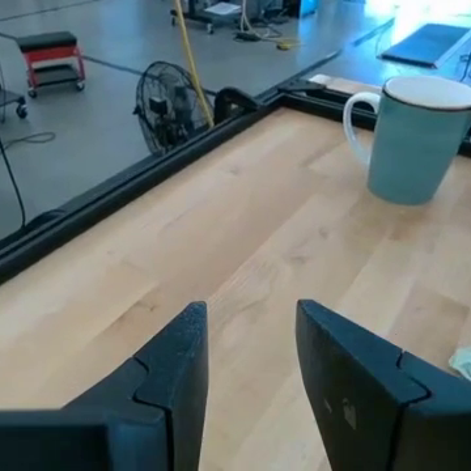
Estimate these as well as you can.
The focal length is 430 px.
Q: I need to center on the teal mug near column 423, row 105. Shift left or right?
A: right
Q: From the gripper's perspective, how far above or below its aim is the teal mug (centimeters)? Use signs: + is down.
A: -3.9
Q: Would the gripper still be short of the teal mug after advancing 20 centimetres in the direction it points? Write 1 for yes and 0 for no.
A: 1
